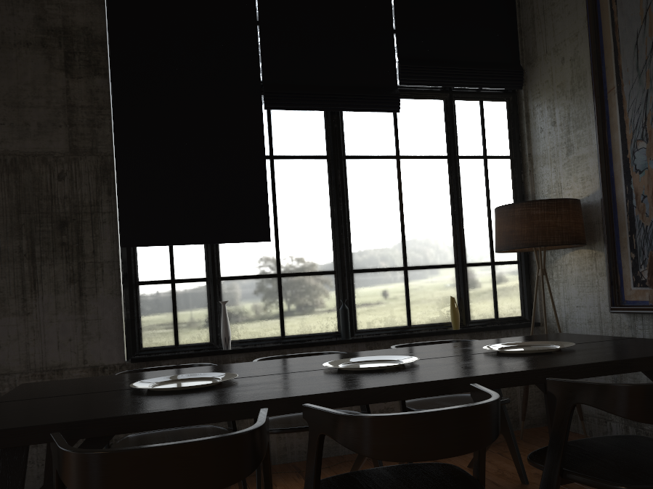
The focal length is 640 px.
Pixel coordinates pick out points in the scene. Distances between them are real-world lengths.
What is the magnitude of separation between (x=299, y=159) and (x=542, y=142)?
2321 mm

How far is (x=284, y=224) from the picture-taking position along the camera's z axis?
18.6ft

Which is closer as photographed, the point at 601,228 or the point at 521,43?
the point at 601,228

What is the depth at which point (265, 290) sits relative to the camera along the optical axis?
5.56 metres

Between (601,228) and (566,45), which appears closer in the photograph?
(601,228)

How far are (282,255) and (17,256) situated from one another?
208cm

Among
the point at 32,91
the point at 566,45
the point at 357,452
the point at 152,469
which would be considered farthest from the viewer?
the point at 566,45

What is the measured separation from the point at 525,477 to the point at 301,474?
1.71 metres

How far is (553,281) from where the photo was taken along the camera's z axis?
6002 mm

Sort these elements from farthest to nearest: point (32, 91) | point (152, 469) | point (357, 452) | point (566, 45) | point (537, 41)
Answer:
point (537, 41), point (566, 45), point (32, 91), point (357, 452), point (152, 469)

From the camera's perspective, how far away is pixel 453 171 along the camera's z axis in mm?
6129

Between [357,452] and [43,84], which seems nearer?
[357,452]

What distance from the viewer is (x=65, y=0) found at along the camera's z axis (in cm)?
524

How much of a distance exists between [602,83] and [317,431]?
166 inches

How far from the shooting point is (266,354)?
5410 millimetres

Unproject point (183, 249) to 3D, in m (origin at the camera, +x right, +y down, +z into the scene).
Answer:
(-1.19, 0.05, 5.41)

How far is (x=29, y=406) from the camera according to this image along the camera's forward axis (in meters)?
2.82

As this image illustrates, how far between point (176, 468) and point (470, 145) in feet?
16.3

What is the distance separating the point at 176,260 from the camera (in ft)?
17.7

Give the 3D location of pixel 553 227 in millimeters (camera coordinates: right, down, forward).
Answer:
(1821, -137, 5147)

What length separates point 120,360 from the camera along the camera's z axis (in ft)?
16.7

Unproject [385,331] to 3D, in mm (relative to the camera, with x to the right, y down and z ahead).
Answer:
(534, 788, 5805)

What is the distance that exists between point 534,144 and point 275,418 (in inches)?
145
